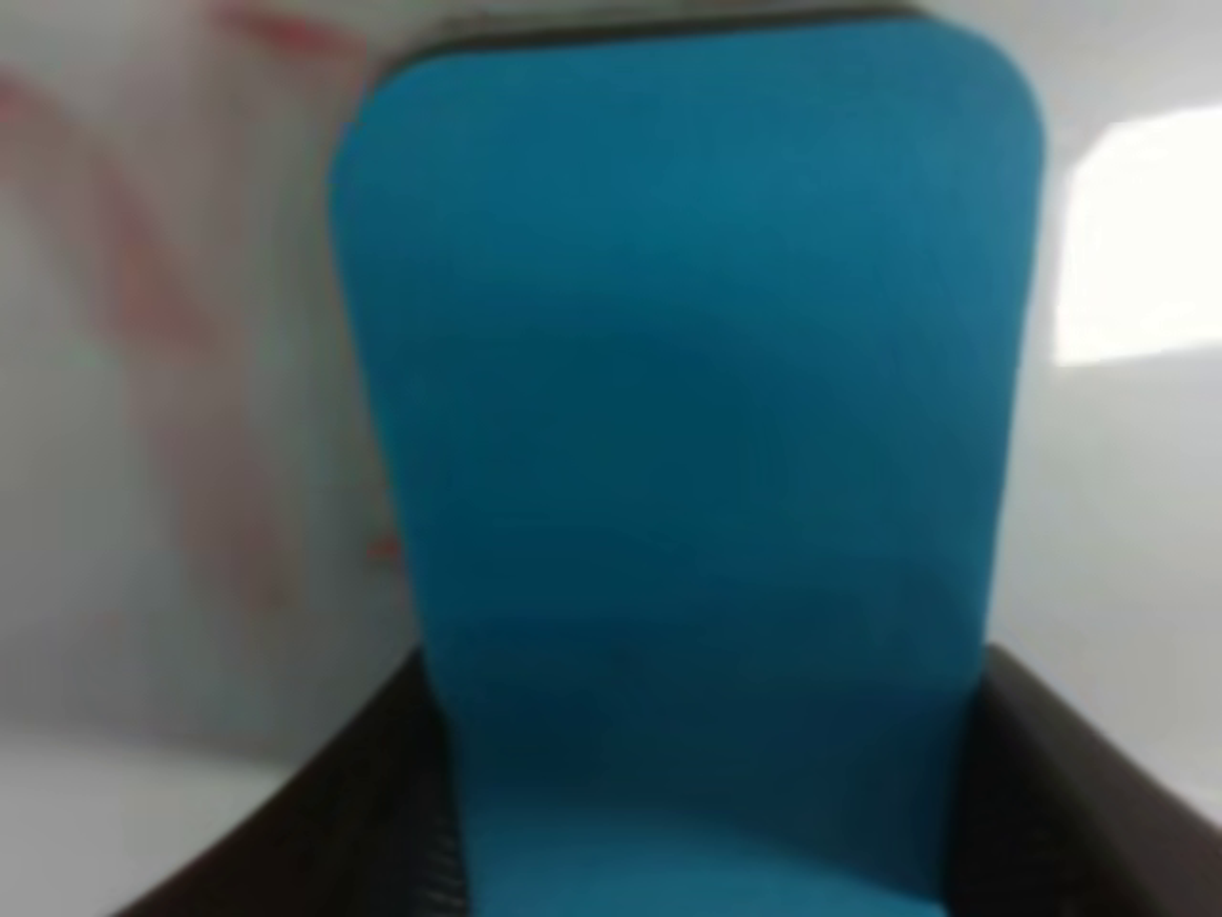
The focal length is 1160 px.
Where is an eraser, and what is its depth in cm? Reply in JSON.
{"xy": [688, 480], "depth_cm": 9.5}
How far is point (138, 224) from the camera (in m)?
0.095
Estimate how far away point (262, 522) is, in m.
0.107
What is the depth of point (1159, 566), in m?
0.116
